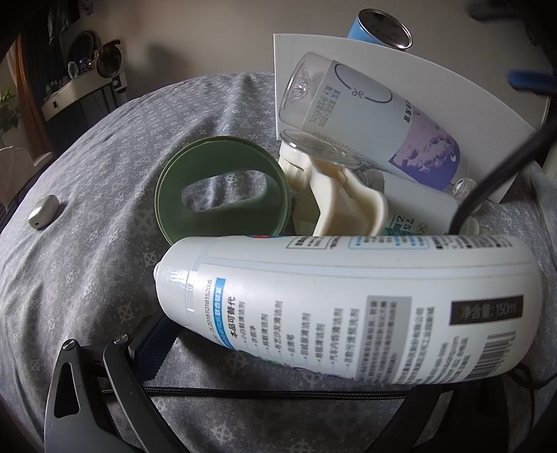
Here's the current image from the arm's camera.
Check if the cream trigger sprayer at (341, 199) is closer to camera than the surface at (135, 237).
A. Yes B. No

A

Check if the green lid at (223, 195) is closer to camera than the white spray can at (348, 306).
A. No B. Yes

A

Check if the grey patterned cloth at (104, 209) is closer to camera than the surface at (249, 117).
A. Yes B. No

A

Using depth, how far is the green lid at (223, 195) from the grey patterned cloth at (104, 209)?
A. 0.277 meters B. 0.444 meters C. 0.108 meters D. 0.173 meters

C

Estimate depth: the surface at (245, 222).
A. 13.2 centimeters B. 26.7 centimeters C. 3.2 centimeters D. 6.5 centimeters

A

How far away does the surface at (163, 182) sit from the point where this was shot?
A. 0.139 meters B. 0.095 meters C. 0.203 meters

B

